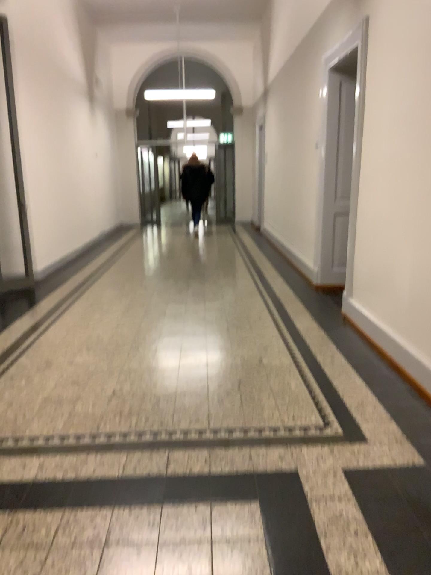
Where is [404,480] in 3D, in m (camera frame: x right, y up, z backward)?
(0.83, -0.87, -2.08)

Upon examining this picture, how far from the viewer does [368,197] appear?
376 cm

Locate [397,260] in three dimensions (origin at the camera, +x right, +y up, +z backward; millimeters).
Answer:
(1240, 140, -3240)

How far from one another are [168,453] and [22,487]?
0.66 m

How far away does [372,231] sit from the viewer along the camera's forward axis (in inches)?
142

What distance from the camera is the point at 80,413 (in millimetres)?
2732

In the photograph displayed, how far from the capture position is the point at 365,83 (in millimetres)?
3746

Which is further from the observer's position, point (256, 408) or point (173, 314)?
point (173, 314)

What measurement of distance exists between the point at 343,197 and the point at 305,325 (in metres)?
1.46

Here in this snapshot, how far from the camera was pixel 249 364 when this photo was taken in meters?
3.39

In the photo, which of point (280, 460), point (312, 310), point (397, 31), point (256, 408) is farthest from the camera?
point (312, 310)

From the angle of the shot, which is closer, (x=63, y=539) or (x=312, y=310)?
(x=63, y=539)

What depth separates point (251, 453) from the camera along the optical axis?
7.55 feet

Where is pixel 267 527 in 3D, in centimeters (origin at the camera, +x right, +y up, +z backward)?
(20, -94, -181)

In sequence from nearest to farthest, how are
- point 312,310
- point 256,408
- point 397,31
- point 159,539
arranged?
1. point 159,539
2. point 256,408
3. point 397,31
4. point 312,310

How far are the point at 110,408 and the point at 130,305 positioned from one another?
7.46 ft

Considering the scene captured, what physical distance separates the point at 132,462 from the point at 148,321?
2254mm

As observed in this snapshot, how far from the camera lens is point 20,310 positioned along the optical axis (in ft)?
16.3

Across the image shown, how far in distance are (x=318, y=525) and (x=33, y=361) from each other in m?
2.44

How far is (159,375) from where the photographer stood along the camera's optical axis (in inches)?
127

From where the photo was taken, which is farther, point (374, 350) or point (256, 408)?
point (374, 350)

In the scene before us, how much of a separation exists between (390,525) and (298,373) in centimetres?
144

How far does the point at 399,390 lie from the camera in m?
2.89
